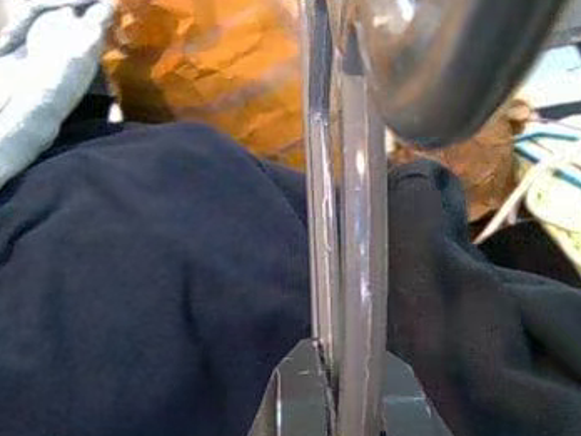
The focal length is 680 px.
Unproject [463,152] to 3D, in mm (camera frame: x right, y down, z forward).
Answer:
(146, -55, 585)

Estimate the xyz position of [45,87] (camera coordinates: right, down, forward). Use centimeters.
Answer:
(-13.1, -6.9, 36.6)

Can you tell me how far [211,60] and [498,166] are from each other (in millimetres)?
272

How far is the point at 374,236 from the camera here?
0.219 feet

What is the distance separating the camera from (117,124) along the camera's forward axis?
406 mm

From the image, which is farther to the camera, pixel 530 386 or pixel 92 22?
pixel 92 22

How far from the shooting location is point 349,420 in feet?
0.24

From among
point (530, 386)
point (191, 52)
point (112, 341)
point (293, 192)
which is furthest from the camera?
point (191, 52)

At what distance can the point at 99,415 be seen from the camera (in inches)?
9.48

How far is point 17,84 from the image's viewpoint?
0.37 m

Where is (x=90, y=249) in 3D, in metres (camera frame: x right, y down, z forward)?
(-0.086, 0.014, 0.292)

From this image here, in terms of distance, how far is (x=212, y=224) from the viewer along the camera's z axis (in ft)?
1.05

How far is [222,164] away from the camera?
354 millimetres

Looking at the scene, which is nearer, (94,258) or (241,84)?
(94,258)

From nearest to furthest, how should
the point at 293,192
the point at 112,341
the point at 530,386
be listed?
the point at 530,386
the point at 112,341
the point at 293,192

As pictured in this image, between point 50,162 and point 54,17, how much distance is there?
16.2 cm

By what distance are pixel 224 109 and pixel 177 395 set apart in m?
0.28

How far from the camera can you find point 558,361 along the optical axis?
7.51 inches

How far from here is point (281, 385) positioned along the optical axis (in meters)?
0.09

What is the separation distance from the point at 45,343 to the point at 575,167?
0.47 m

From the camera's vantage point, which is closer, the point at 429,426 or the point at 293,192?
the point at 429,426

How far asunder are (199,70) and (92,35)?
80mm

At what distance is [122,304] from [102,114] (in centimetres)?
22.3
